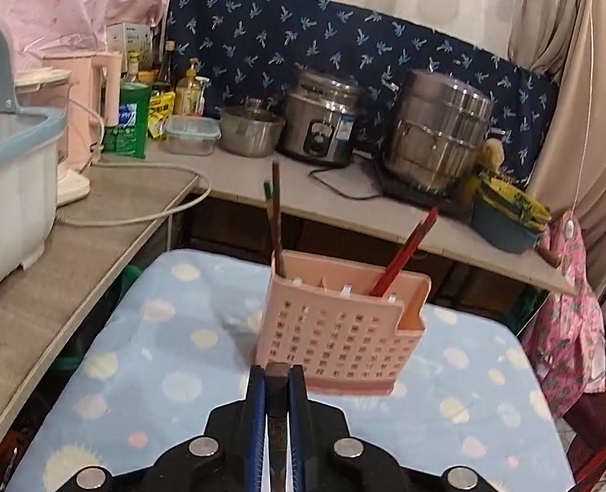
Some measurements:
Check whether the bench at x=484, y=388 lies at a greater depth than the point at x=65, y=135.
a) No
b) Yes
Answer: a
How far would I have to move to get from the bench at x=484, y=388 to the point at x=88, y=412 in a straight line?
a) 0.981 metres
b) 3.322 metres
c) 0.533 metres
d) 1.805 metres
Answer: c
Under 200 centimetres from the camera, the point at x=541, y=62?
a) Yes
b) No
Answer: a
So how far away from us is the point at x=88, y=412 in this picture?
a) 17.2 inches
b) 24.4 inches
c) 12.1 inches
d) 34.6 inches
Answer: c
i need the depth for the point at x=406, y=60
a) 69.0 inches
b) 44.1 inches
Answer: b
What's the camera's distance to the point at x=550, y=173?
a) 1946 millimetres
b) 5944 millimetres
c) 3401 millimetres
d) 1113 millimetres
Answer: d
